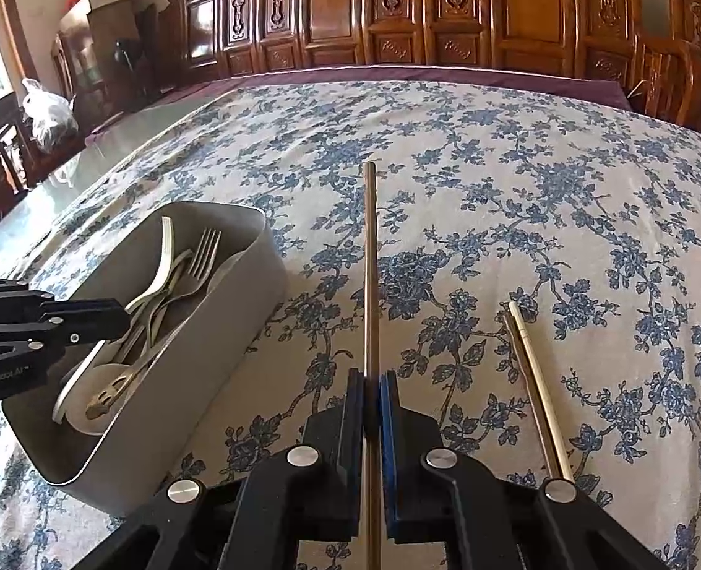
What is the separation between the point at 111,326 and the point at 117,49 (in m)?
1.917

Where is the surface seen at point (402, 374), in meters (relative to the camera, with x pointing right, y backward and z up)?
(0.028, -0.202, -0.049)

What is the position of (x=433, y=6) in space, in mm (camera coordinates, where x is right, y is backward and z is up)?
(254, -973, 905)

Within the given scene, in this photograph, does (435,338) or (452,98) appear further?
(452,98)

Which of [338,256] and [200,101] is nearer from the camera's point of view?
[338,256]

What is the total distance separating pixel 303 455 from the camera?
73 mm

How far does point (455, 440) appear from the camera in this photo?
0.170 m

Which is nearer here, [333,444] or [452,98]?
[333,444]

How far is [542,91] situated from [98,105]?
1853 millimetres

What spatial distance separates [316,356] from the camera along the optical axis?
22.0cm

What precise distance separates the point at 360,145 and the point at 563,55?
3.080ft

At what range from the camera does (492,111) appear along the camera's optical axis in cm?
44.2

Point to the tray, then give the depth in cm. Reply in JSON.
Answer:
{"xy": [200, 341], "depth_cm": 19.0}

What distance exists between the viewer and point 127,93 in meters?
1.491

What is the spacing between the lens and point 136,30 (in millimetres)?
1464

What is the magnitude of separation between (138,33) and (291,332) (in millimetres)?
2179

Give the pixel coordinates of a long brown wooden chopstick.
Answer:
(369, 267)

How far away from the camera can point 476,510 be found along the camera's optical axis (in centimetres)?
5.6

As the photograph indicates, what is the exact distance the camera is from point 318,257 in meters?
0.282
